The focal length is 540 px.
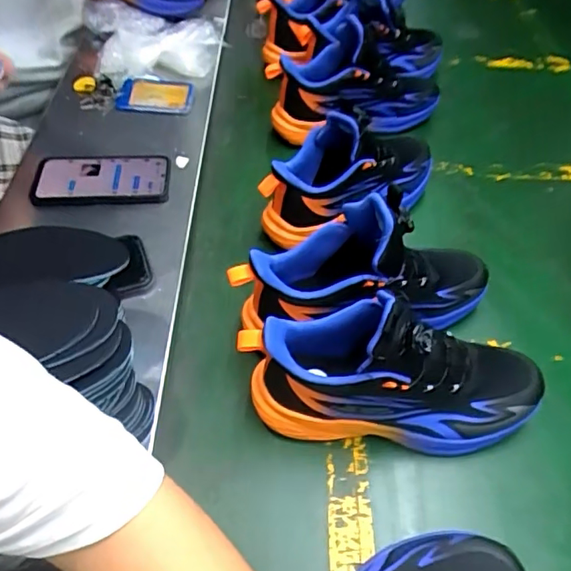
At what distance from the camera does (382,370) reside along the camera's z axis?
1.413ft

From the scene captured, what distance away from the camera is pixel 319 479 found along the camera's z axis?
1.599ft

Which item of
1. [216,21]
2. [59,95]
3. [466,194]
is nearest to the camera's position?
[466,194]

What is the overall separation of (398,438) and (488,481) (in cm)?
9.1

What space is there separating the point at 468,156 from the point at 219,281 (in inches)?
19.98

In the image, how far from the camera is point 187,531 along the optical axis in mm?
254

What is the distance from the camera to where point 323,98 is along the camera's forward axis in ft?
2.47

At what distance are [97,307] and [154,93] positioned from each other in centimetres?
50.7

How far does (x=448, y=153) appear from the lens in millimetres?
867

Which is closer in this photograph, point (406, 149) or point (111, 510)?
point (111, 510)

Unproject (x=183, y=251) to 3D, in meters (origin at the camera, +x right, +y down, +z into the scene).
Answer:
(-0.122, -0.041, 0.644)

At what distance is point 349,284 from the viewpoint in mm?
491

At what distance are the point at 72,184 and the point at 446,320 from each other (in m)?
0.49

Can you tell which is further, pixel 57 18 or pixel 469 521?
pixel 57 18

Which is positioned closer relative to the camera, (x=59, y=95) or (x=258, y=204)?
(x=258, y=204)

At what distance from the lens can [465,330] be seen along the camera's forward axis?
0.59 meters

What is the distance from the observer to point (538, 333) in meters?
0.60

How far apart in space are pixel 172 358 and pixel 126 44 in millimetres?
587

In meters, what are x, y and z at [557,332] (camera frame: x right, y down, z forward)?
(0.307, 0.053, 0.607)

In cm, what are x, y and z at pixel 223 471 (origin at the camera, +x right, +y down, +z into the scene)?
(-5.7, 17.1, 49.5)

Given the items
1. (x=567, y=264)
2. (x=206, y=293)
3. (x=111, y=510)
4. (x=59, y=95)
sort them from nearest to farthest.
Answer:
(x=111, y=510) → (x=206, y=293) → (x=567, y=264) → (x=59, y=95)

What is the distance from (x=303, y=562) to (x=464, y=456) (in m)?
0.18

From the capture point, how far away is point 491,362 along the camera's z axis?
0.50 metres
